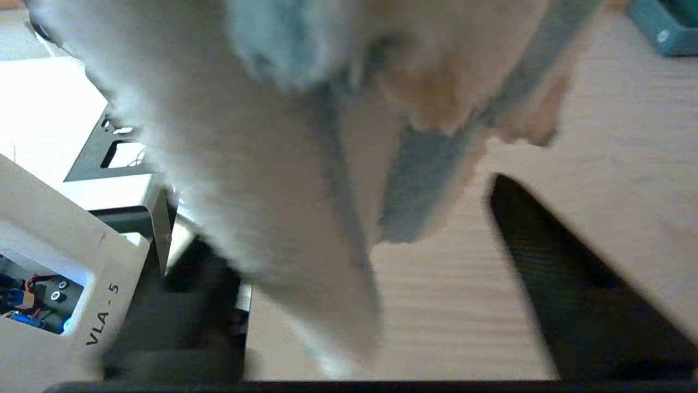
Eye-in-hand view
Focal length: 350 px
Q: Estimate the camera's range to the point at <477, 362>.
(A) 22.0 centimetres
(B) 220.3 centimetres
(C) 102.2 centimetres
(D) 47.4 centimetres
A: A
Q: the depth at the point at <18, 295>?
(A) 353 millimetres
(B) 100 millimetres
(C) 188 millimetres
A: A
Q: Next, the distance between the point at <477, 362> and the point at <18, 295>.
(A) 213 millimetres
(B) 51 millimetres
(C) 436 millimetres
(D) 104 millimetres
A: C
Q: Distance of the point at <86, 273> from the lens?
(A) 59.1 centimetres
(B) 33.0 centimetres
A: B
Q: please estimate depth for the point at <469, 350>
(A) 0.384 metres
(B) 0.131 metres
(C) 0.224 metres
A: C
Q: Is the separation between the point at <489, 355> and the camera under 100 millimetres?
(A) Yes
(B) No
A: B
